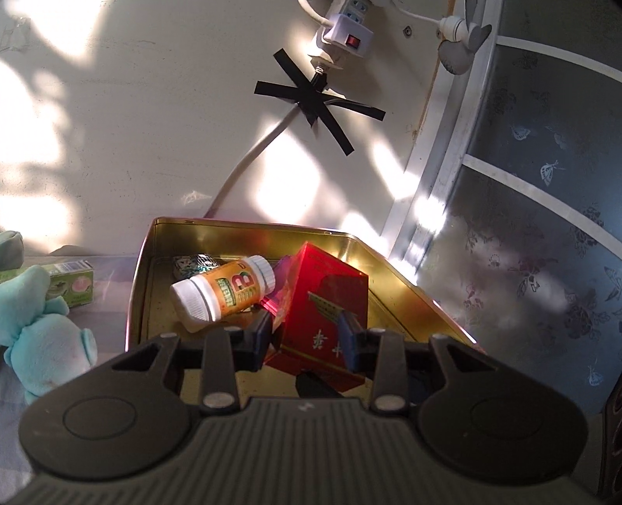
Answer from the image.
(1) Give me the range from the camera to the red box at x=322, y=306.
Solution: Roughly 15.6 cm.
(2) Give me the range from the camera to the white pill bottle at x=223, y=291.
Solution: Roughly 26.4 cm.
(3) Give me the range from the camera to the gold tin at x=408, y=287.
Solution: Roughly 34.9 cm.
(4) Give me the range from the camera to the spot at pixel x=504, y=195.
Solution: Roughly 41.8 cm.
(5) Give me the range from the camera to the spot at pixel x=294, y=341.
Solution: Roughly 13.8 cm.
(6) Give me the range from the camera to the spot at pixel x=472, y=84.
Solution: Roughly 43.0 cm.
